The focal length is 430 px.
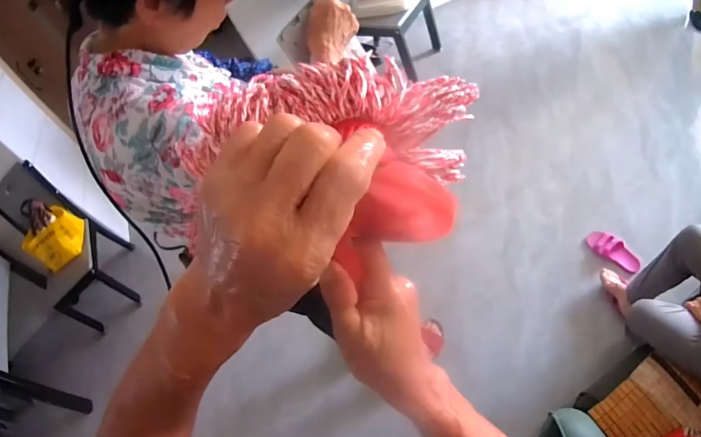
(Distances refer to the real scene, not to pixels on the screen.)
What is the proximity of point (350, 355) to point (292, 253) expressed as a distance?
0.152 meters

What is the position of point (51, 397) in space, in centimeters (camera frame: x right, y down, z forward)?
(-218.4, 118.6, 229.3)

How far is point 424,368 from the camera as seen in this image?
0.311 metres

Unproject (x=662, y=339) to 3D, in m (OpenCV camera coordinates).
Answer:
(0.726, 0.282, 0.784)

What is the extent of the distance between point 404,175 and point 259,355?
4.450 feet

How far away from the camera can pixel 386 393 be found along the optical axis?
0.307 m

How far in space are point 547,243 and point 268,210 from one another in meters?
1.424

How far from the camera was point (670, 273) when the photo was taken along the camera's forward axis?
3.208ft

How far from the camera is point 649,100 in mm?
1553

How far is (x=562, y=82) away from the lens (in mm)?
1788

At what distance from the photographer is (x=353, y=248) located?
316 millimetres

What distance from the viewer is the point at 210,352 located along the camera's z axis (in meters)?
0.238

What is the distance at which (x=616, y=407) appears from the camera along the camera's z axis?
2.619 ft

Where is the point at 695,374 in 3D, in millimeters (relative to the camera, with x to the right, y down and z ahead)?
(786, 360, 707)

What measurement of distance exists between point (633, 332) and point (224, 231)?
3.353 ft

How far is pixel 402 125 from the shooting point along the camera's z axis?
0.246 metres
